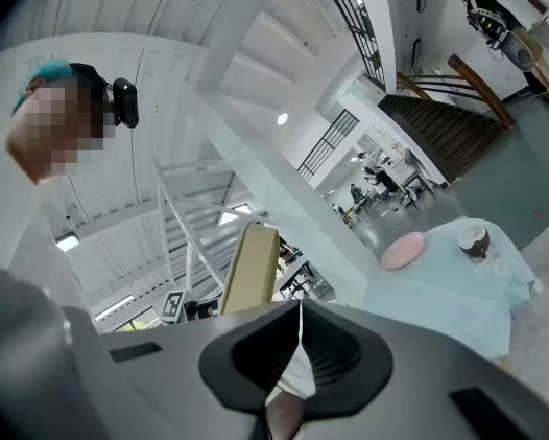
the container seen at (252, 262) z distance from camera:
0.20 metres.
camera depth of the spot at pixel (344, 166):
5.77 metres.
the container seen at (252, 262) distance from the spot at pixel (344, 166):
6.64 metres.
